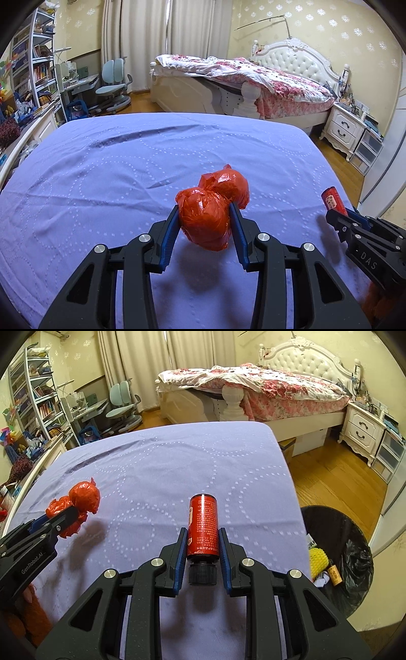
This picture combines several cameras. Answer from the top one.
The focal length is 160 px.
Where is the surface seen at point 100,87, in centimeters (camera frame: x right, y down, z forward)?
(-168.1, -134.4, 184.2)

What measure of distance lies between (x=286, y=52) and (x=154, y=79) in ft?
7.084

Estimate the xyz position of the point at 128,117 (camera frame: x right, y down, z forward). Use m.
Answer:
(-0.194, -0.134, 0.348)

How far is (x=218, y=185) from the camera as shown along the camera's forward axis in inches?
4.77

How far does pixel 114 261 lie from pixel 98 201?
14.4 centimetres

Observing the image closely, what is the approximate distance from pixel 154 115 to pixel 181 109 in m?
1.072

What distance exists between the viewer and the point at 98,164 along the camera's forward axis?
0.218 meters

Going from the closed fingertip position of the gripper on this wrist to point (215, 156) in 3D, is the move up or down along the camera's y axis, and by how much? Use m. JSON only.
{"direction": "up", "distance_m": 0.057}

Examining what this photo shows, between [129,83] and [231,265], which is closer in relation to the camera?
[231,265]

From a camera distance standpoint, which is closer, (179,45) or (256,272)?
(256,272)

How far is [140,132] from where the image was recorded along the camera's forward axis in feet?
0.940

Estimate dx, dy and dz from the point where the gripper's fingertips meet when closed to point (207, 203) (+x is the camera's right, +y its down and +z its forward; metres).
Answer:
(0.002, -0.013, -0.028)

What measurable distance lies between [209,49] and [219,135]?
3.145 meters

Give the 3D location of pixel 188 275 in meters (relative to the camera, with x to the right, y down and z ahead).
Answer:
(-0.014, 0.097, 0.120)

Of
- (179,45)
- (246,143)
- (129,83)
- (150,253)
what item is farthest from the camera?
(179,45)

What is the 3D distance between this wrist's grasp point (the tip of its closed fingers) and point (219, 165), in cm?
11.4

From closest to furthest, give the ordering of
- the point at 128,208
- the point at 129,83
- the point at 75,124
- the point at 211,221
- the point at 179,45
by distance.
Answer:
1. the point at 211,221
2. the point at 128,208
3. the point at 75,124
4. the point at 129,83
5. the point at 179,45

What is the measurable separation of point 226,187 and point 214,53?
11.207ft

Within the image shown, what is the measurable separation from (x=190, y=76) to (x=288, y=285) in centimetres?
114.1

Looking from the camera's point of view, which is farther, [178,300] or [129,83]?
[129,83]

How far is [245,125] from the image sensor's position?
336mm

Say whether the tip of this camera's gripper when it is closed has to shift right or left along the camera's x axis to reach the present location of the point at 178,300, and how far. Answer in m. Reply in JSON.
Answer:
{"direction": "left", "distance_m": 0.023}

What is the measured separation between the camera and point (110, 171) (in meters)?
0.210

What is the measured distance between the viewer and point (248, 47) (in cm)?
240.2

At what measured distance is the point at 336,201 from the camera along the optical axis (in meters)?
0.133

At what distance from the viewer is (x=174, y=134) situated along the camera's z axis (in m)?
0.293

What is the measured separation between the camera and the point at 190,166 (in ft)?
0.751
